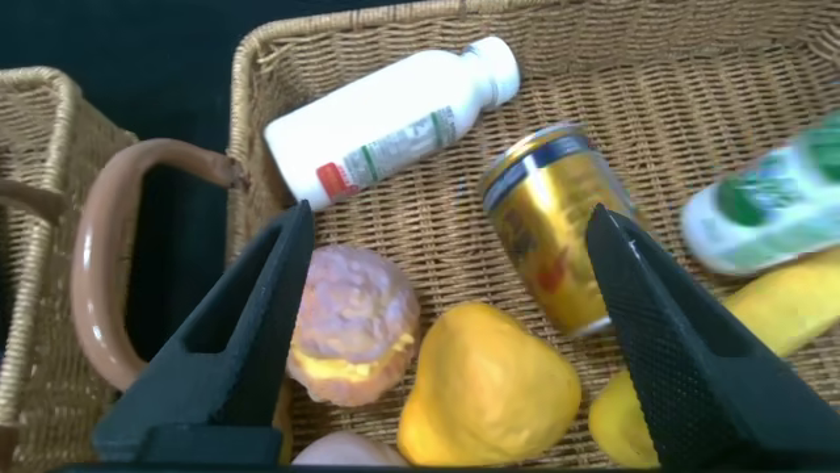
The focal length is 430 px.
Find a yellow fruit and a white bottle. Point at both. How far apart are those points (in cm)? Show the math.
Yellow fruit: pixel (486, 386), depth: about 17.1 cm
White bottle: pixel (393, 118), depth: about 23.7 cm
Offset in the image plane: about 13.3 cm
Depth offset = 23.7 - 17.1 = 6.6 cm
Total distance = sqrt(offset in the image plane^2 + depth offset^2) = sqrt(13.3^2 + 6.6^2) = 14.8 cm
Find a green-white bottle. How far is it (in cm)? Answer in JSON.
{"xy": [769, 204], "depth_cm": 19.3}
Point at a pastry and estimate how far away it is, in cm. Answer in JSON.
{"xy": [351, 322], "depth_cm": 18.9}
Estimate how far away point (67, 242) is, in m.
0.218
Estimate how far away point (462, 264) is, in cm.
25.8
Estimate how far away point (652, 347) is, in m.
0.090
